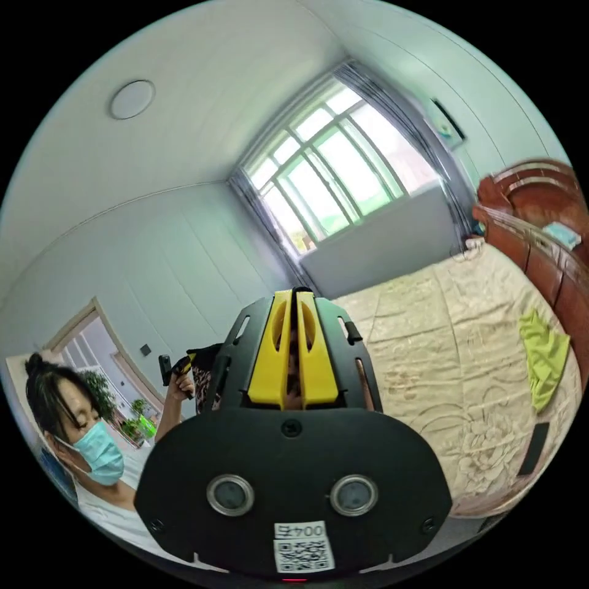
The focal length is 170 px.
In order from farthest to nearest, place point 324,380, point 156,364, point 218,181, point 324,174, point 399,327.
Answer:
point 218,181
point 324,174
point 156,364
point 399,327
point 324,380

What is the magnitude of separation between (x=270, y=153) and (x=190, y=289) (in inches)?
105.74

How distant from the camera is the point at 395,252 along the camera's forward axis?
6.835ft

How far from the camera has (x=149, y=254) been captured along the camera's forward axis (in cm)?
176.7

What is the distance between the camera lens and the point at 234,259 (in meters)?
2.644

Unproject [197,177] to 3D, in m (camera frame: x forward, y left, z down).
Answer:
(2.282, 1.747, -2.171)

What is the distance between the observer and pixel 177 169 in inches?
70.09

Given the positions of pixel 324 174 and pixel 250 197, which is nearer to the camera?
pixel 324 174

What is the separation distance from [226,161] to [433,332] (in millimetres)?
3751

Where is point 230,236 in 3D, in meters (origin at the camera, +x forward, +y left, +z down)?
(2.688, 1.121, -1.070)

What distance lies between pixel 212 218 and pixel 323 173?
195.7cm

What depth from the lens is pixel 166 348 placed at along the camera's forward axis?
1683 mm

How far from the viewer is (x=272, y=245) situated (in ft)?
10.469

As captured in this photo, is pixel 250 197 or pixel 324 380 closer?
pixel 324 380

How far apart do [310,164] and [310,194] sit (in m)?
0.497

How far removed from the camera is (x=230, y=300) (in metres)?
2.424

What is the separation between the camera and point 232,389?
0.197ft

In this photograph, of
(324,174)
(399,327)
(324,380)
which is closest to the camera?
(324,380)

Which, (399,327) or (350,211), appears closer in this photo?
(399,327)

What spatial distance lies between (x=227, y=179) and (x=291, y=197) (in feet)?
5.043

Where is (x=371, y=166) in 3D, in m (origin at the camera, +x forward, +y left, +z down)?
(1.762, -1.022, -1.786)

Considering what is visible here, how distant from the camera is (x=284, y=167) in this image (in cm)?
238.8

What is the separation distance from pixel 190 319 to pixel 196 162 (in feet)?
8.070
